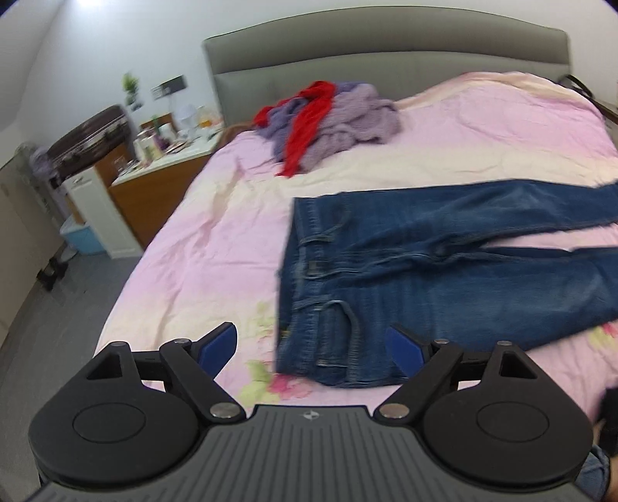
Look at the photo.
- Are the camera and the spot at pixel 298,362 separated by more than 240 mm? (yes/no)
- Yes
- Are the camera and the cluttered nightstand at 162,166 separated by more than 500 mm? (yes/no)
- Yes
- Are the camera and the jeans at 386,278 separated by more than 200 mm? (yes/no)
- Yes
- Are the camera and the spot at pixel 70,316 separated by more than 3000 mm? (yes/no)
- No
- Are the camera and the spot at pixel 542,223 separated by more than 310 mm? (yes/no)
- Yes
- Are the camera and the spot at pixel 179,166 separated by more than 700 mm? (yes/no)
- Yes
